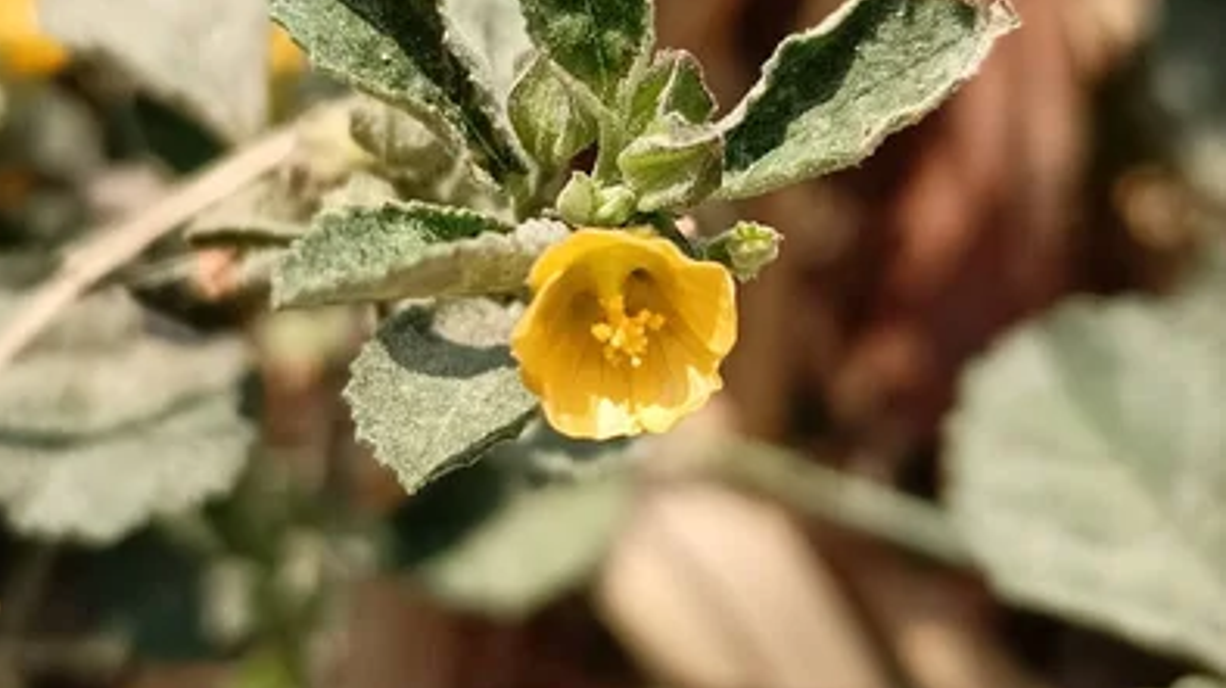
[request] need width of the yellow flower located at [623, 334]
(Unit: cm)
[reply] 1.5 centimetres
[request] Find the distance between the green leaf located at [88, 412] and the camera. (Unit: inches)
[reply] 10.1 inches
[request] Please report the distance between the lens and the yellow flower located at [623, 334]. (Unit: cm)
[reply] 20.3 centimetres
